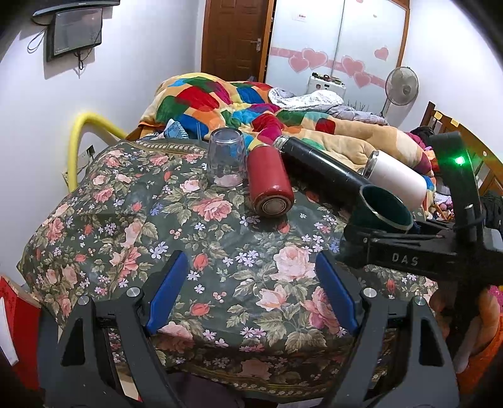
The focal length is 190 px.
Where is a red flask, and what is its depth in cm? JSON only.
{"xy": [271, 194], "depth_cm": 24.9}
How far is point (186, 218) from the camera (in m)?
0.277
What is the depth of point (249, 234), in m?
0.265
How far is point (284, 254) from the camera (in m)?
0.247
